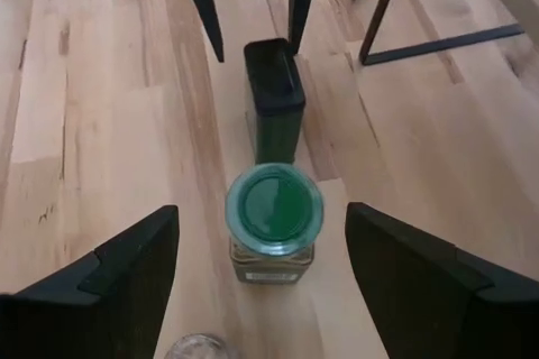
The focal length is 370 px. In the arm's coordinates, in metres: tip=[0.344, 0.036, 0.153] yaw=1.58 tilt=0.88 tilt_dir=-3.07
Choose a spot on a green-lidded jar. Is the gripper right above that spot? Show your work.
Green-lidded jar: pixel (274, 208)
Going straight down, the gripper lands at: (264, 267)
Gap right in the image ≈ 0.006 m
Gap up in the image ≈ 0.025 m
Image right, in the arm's axes = (cos(yaw), sin(yaw)) = (cos(1.58), sin(1.58)) = (-0.009, 1.000)
Image up, in the arm's axes = (-sin(yaw), cos(yaw)) = (-1.000, -0.009)
Move = gap right × image right + gap up × image up = 0.006 × (-0.009, 1.000) + 0.025 × (-1.000, -0.009) = (-0.025, 0.006) m
New position = tip + move = (0.344, 0.036) + (-0.025, 0.006) = (0.319, 0.042) m
Length of the move = √((-0.025)² + 0.006²) = 0.026 m
Lined up (within 0.02 m)? 0.026 ≥ 0.02, so no
